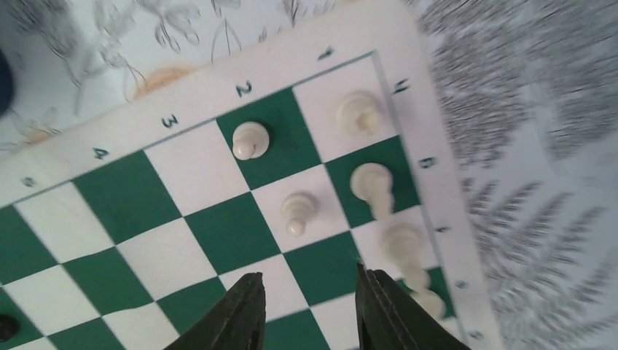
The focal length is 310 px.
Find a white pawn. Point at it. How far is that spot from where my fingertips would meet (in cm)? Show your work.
Where the fingertips would meet: pixel (316, 289), depth ≈ 9.5 cm
White pawn: pixel (250, 138), depth ≈ 13.4 cm
Forward = object depth − fingertip depth = 13.4 − 9.5 = 3.9 cm
Right of the fingertips ≈ -2.8 cm
Down from the fingertips ≈ -5.1 cm
Distance = √(forward² + right² + down²) = √(3.9² + (-2.8)² + (-5.1)²) = 7.0 cm
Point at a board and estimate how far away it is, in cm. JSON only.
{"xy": [140, 216], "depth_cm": 15.3}
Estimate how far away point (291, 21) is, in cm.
12.7
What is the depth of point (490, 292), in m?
0.169
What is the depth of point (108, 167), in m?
0.145
